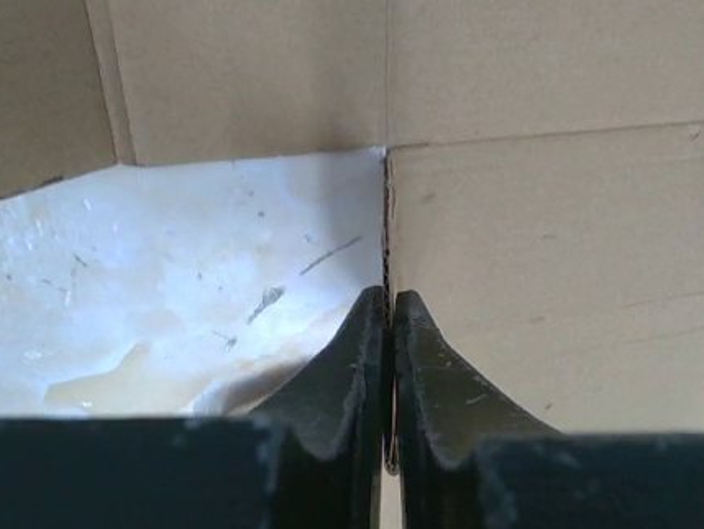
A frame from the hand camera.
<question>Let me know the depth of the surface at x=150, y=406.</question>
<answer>0.187 metres</answer>
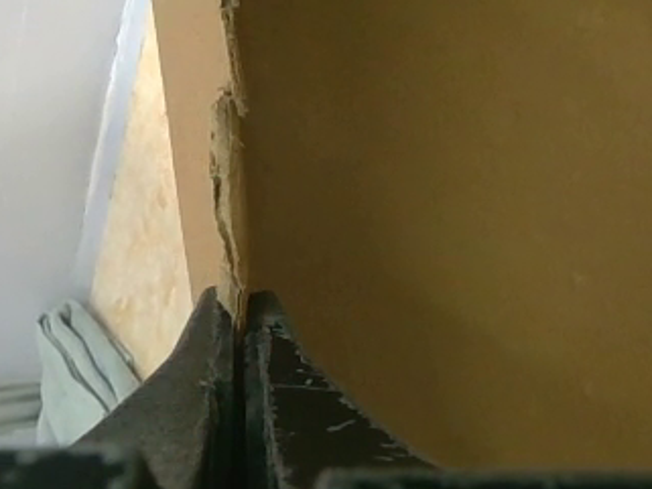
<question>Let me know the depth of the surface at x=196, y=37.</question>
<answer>0.151 metres</answer>
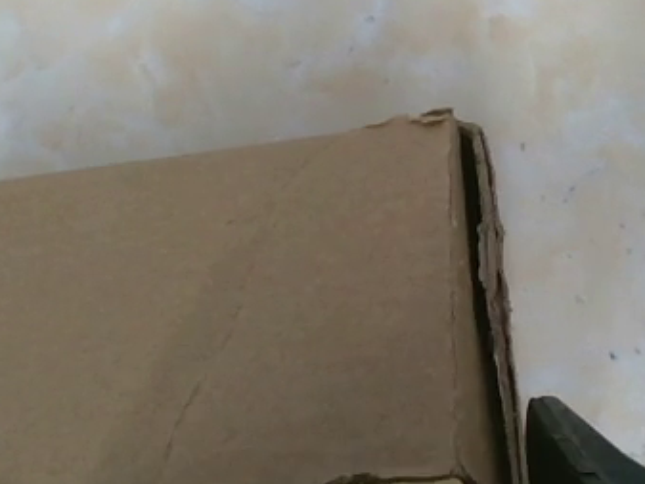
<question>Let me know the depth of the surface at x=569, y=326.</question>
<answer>0.240 metres</answer>
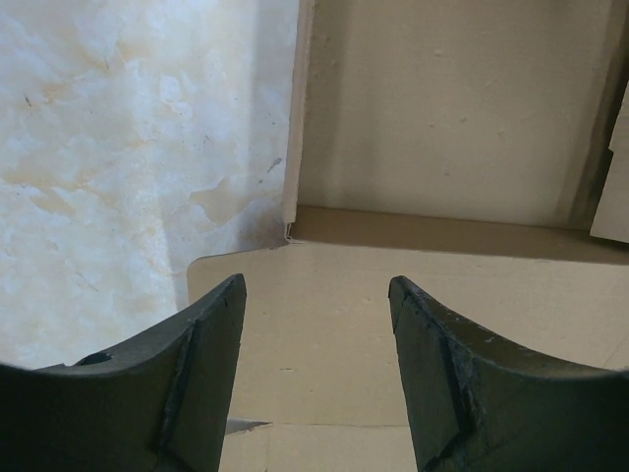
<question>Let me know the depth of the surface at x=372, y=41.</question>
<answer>0.248 metres</answer>
